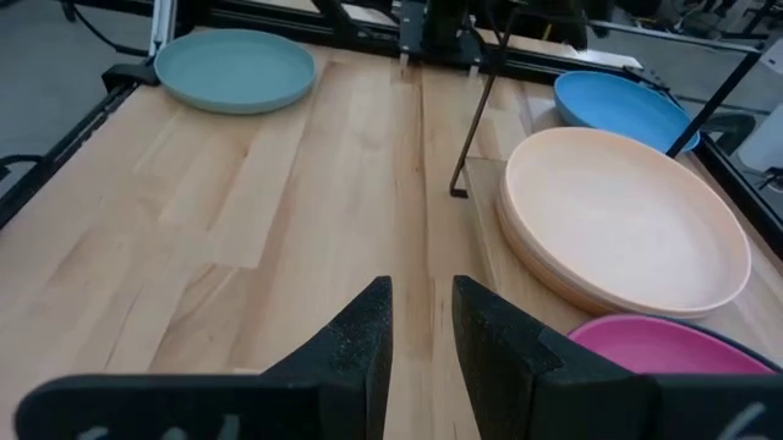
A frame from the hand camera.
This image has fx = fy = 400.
shift to point the fingers at the magenta plate at (647, 348): 15 centimeters to the right; 10 centimeters down
measured depth of the magenta plate at (647, 348): 24 centimeters
